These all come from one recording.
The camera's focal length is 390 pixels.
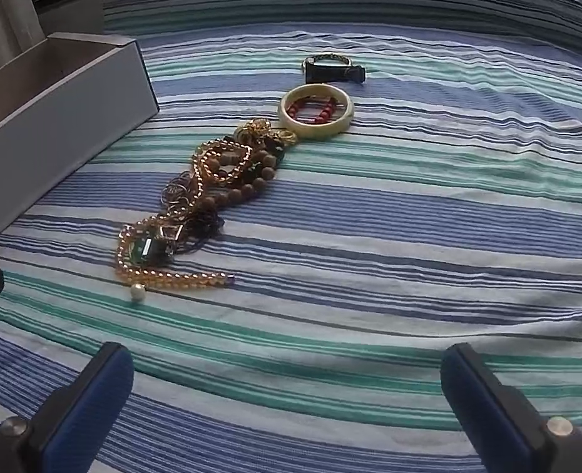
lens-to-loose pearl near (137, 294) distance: 10.3 inches
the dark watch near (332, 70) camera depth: 15.7 inches
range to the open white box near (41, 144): 13.1 inches
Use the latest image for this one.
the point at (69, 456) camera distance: 2.7 inches
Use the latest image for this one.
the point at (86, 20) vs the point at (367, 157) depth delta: 14.3 inches
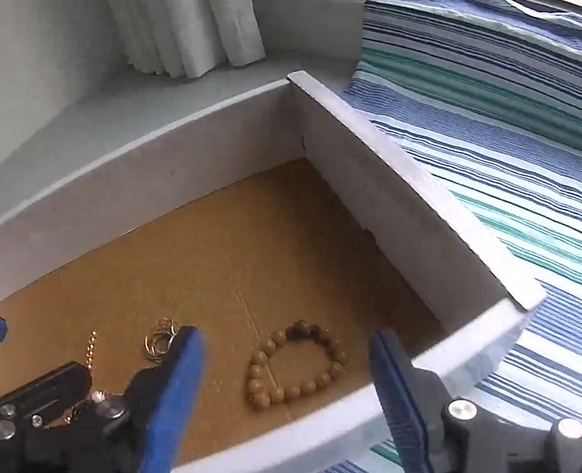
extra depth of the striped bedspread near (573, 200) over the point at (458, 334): 6.0 inches
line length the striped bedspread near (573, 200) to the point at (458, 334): 11.0 inches
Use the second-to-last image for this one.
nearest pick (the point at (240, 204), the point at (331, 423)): the point at (331, 423)
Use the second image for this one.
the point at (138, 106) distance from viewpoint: 25.3 inches
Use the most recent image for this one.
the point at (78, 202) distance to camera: 14.0 inches
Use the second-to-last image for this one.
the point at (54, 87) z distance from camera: 12.5 inches
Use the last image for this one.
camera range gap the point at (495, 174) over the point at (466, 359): 8.0 inches
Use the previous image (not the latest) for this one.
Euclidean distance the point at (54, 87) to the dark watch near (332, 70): 11.9 inches
